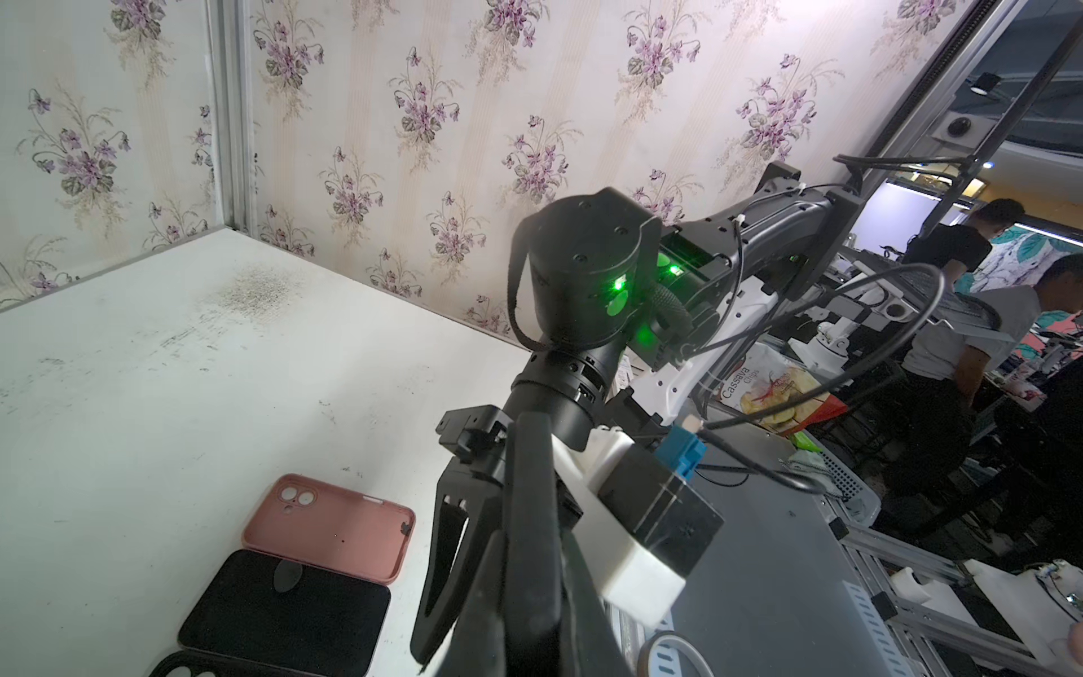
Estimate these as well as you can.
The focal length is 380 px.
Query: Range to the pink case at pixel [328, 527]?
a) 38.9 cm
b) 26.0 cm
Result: a
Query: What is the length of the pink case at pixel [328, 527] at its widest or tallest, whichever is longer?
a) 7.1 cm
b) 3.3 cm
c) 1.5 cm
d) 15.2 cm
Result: d
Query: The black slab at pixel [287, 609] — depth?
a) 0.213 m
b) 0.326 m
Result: b
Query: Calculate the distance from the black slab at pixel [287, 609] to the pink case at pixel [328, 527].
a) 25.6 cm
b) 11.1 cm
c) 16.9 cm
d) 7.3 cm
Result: d
